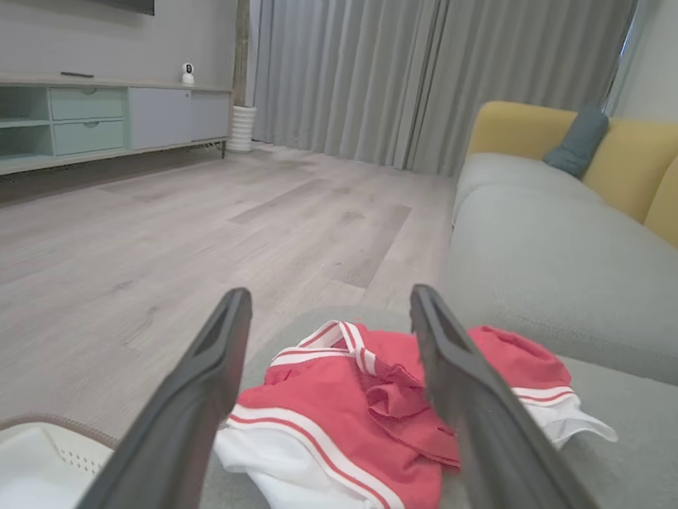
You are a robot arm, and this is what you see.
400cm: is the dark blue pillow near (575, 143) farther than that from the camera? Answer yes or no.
No
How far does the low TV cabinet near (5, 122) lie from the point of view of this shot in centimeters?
It's about 149cm away.
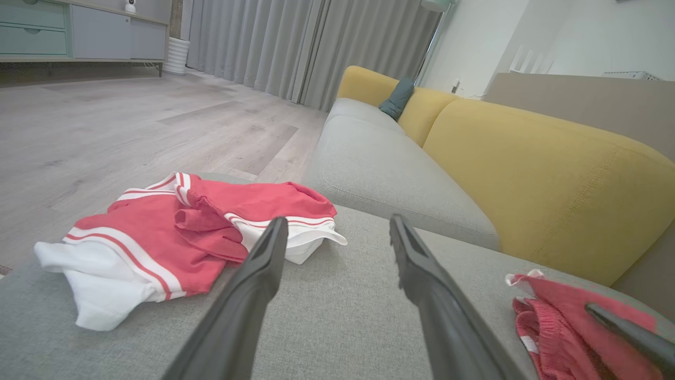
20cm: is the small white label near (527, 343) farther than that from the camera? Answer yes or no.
Yes
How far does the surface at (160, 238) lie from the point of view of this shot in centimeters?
It's about 25cm away.
